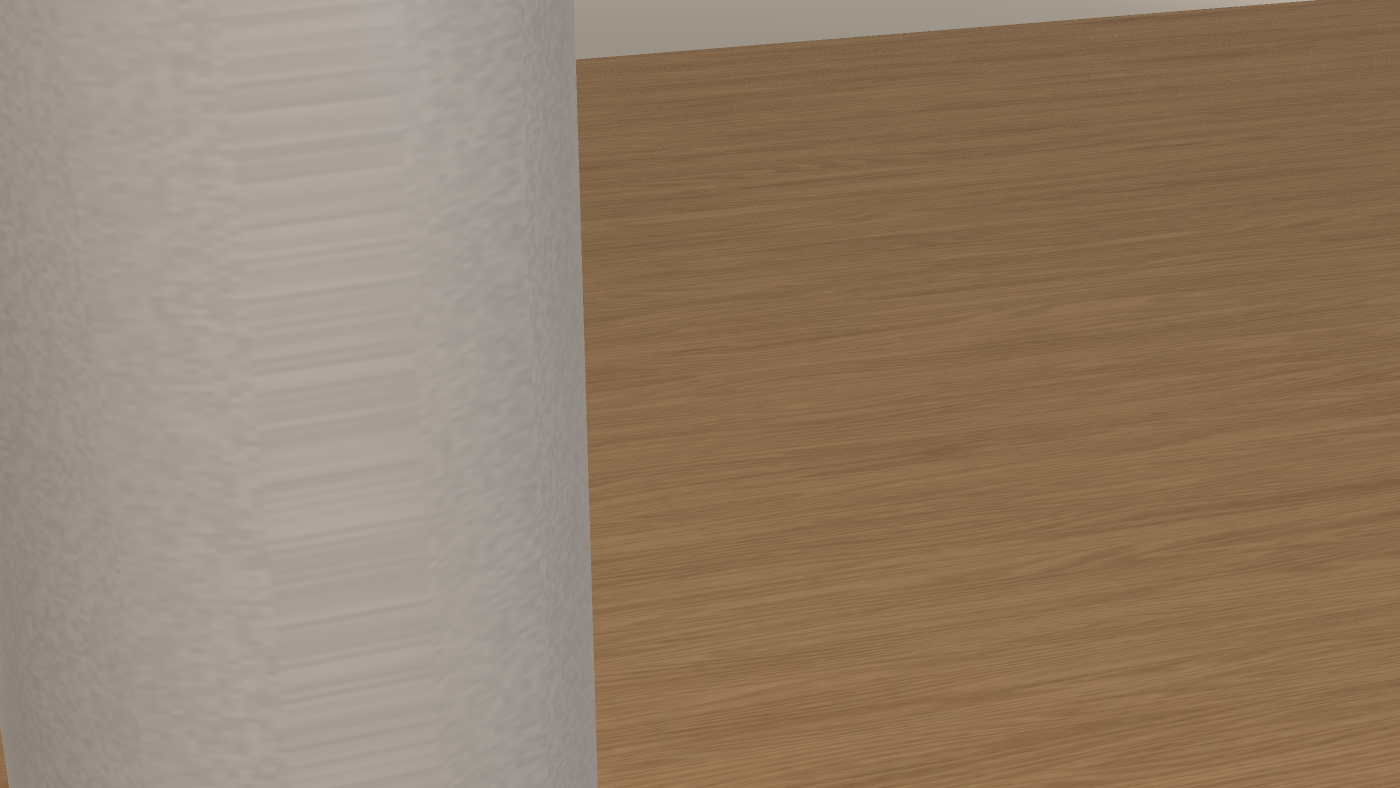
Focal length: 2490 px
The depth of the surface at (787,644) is 105.9 inches.
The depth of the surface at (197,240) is 10.7 inches.
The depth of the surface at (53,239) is 10.9 inches.
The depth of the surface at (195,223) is 10.7 inches.
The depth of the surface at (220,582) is 11.4 inches.
